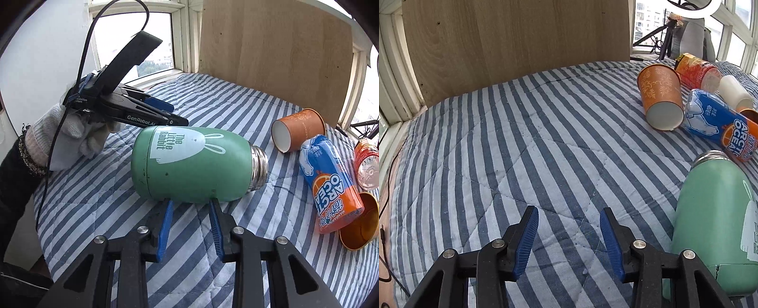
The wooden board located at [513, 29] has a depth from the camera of 286 mm.
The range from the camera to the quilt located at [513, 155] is 186 mm.
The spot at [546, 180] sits 162 mm from the camera.
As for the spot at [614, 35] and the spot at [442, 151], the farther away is the spot at [614, 35].
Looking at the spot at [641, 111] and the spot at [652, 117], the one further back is the spot at [641, 111].
